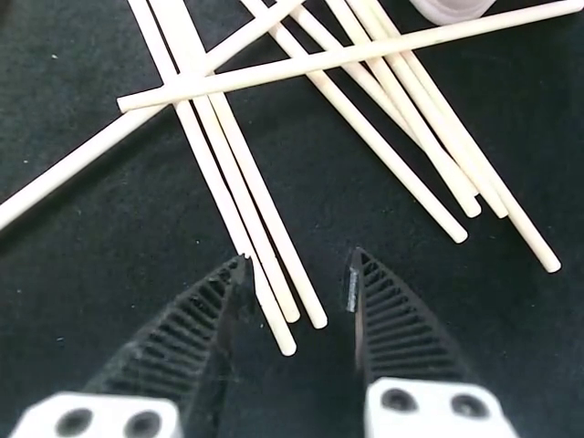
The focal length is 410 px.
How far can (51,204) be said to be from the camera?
0.149m

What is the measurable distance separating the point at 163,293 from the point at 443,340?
3.90 inches

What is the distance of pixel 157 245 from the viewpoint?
0.500ft

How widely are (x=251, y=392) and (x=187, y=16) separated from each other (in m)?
0.142

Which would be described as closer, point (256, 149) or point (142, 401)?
point (142, 401)

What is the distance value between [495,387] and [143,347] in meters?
0.142

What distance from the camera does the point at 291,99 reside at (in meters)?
0.162

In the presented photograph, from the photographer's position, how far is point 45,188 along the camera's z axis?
144 mm

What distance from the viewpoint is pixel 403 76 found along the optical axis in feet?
0.538

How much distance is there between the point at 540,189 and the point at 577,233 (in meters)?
0.025

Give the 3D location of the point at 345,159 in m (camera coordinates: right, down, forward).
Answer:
(0.023, -0.021, 0.163)

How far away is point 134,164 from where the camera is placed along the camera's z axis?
153 millimetres

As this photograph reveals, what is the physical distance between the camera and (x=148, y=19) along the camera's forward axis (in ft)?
0.506

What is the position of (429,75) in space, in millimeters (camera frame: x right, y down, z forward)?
(58, -56, 169)

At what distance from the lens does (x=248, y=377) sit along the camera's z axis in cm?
15.4

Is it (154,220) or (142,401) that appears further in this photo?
(154,220)

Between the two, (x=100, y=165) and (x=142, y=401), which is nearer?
(x=142, y=401)

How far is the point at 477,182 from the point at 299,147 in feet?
0.238

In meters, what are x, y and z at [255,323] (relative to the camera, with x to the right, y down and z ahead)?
(-0.012, 0.041, 0.156)

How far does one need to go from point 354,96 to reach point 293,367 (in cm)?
10.8

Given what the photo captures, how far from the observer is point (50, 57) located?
5.93 inches
